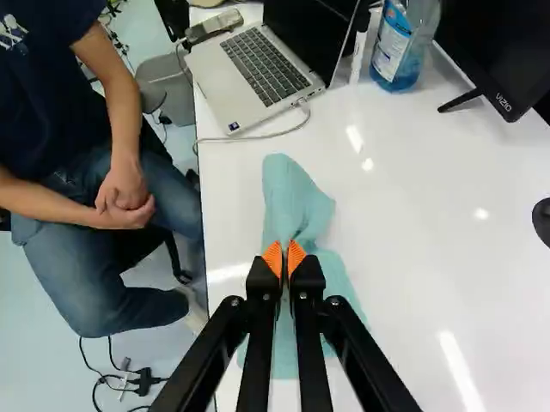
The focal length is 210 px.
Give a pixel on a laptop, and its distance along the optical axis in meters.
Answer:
[262, 72], 0.442 meters

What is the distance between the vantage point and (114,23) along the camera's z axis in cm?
242.4

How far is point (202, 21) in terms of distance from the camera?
59.0cm

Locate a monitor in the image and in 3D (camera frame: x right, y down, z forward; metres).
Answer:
[507, 51], at (0.306, -0.221, 0.261)

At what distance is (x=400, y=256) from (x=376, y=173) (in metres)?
0.133

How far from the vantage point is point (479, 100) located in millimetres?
358

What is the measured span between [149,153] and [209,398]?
2.405 ft

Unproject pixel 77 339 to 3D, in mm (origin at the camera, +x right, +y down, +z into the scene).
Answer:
(-1087, 667, 1046)

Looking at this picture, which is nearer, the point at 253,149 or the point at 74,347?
the point at 253,149

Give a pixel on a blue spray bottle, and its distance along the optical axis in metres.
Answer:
[403, 47], 0.321 metres

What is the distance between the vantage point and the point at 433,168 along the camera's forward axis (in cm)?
31.9

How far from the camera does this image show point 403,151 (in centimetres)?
33.8

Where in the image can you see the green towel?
[296,202]

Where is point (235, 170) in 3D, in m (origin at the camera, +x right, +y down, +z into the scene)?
(-0.084, -0.078, 0.368)

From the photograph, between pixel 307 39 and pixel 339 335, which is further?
pixel 307 39

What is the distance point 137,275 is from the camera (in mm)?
1142

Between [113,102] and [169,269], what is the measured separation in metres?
0.878

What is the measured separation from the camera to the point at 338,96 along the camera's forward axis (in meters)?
0.406

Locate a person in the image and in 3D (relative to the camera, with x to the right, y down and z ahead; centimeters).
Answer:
[87,215], at (-46.9, 0.5, 48.3)

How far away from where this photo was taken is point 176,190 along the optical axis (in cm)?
62.4

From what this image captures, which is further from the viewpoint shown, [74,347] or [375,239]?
[74,347]

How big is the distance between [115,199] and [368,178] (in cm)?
55.4
